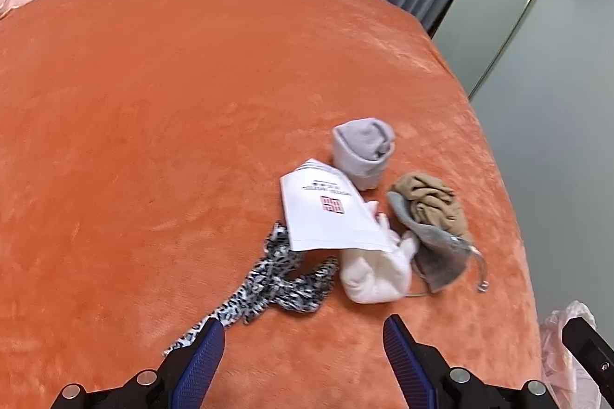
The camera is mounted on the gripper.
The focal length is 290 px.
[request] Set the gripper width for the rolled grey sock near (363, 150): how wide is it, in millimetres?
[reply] 55 mm
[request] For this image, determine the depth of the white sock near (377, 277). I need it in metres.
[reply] 0.189 m
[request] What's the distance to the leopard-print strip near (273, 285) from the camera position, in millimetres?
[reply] 184 mm
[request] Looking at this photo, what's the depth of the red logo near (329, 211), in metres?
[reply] 0.195 m
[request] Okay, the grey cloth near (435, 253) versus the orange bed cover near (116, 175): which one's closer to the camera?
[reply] the orange bed cover
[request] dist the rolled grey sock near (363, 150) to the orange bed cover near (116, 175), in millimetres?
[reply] 212 mm
